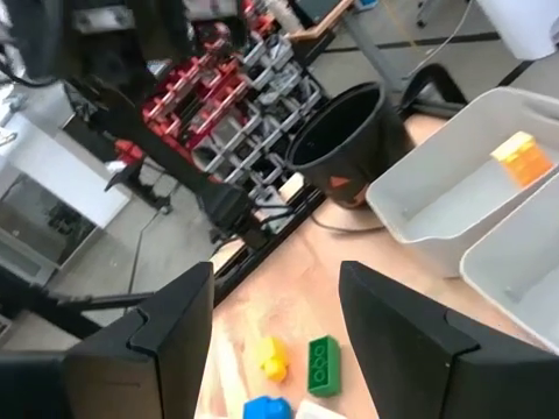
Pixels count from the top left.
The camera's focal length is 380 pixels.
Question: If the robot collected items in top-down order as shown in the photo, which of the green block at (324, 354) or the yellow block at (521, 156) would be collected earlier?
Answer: The yellow block

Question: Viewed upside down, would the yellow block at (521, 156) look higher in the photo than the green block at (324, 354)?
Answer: No

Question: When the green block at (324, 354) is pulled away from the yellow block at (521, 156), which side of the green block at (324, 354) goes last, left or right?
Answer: Right

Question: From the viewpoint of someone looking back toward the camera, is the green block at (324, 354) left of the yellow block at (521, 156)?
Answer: No

